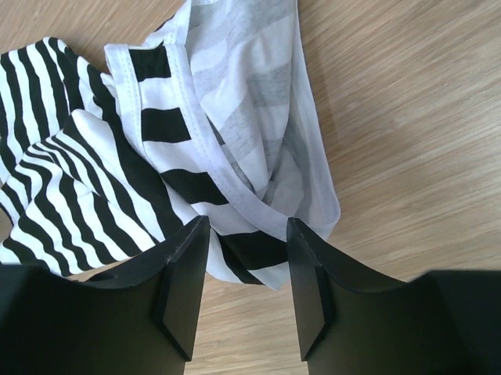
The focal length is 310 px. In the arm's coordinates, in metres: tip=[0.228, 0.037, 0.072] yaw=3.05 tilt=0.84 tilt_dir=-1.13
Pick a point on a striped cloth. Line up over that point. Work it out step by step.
Striped cloth: pixel (199, 125)
Where the gripper would land: (264, 215)
Gap right in the picture ~ -0.036 m
Gap up in the picture ~ 0.047 m
Picture right, in the arm's axes = (cos(yaw), sin(yaw)) = (cos(3.05), sin(3.05)) = (-0.996, 0.091)
Picture up, in the arm's axes = (-sin(yaw), cos(yaw)) = (-0.091, -0.996)
Move = gap right * picture right + gap up * picture up = -0.036 * (-0.996, 0.091) + 0.047 * (-0.091, -0.996) = (0.032, -0.050) m
Goal = tip + move = (0.228, 0.037) + (0.032, -0.050) = (0.260, -0.013) m
Distance to move = sqrt(0.032**2 + (-0.050)**2) = 0.059 m
Lined up to begin with (within 0.02 m)? 0.059 >= 0.02, so no
